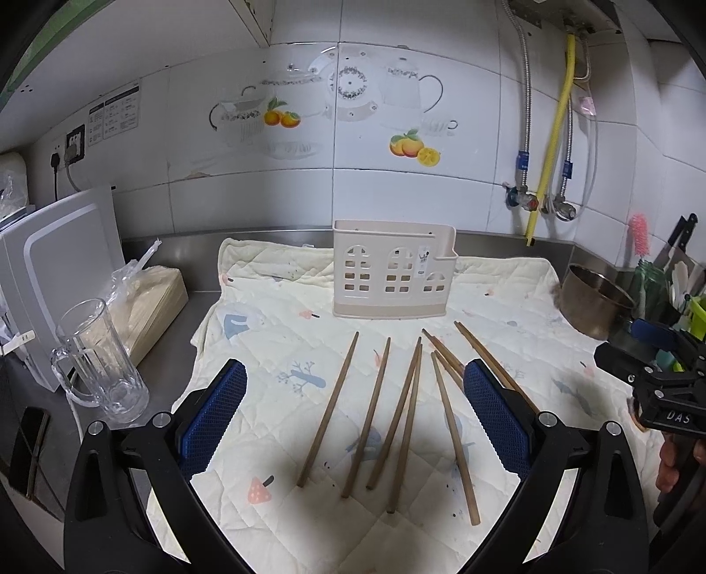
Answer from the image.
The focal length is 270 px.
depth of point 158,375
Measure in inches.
11.4
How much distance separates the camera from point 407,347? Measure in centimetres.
37.3
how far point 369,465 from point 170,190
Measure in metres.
0.560
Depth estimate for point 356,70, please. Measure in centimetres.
36.9
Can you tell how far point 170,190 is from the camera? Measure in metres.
0.422
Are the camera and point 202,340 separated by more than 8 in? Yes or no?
Yes.
